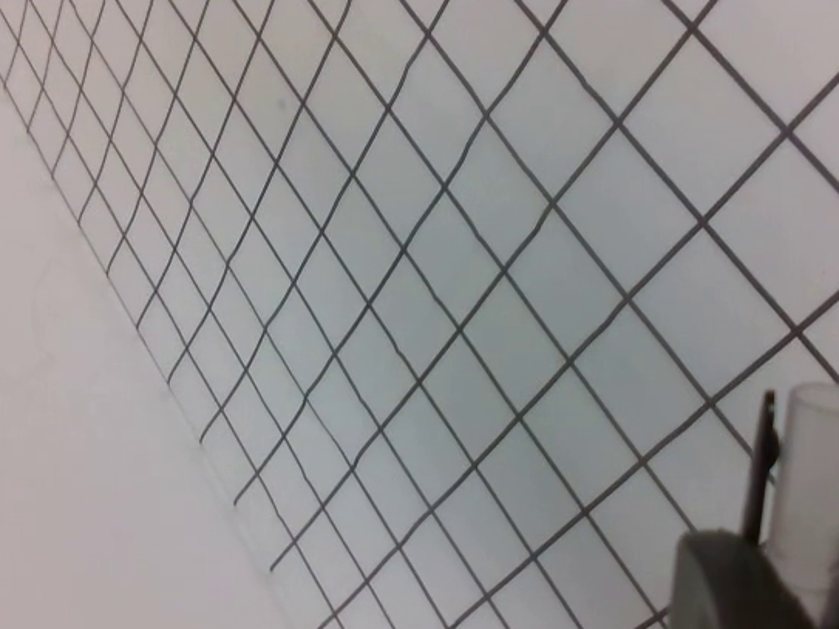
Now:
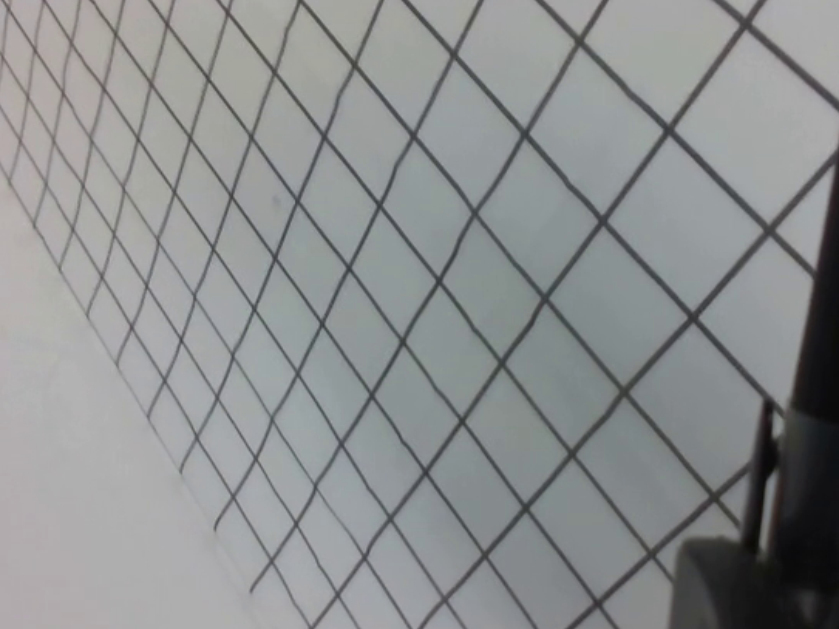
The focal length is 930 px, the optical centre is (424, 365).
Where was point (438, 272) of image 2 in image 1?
[444, 178]
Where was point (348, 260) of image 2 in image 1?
[352, 165]
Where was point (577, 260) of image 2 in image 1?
[588, 163]
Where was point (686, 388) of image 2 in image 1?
[691, 293]
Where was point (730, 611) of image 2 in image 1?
on the gripper
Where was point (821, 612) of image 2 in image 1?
on the gripper
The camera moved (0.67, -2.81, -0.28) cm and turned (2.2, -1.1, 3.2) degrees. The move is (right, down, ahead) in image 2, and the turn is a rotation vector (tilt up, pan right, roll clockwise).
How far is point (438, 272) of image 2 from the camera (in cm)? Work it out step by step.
Match in image 1: (444, 178)
Lens distortion: small
With the camera's turn undone = (444, 178) rotated by (-2.2, 1.1, -3.2) degrees = (452, 213)
Disparity in y = 213 − 272 = -59 px
Pixels from centre = 213 − 365 = -152 px
Depth = (focal length × move down − pixels from centre × move ahead) ÷ disparity = (930 × (-2.81) − (-152) × (-0.28)) ÷ (-59) = (-2613.3 − 42.56) ÷ (-59) = -2655.86 ÷ (-59) = 45.0 cm
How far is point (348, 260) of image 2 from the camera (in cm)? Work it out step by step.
Match in image 1: (352, 165)
Lens distortion: small
With the camera's turn undone = (352, 165) rotated by (-2.2, 1.1, -3.2) degrees = (360, 206)
Disparity in y = 206 − 260 = -54 px
Pixels from centre = 206 − 365 = -159 px
Depth = (focal length × move down − pixels from centre × move ahead) ÷ disparity = (930 × (-2.81) − (-159) × (-0.28)) ÷ (-54) = (-2613.3 − 44.52) ÷ (-54) = -2657.82 ÷ (-54) = 49.2 cm
